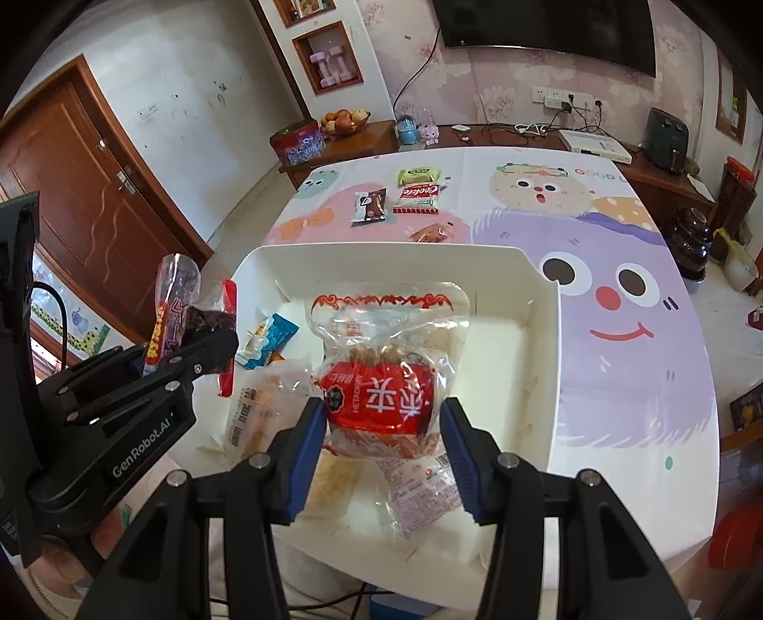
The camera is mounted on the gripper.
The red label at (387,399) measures 26 mm across.
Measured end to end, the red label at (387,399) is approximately 43 mm.
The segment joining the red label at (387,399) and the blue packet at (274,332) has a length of 243 mm.
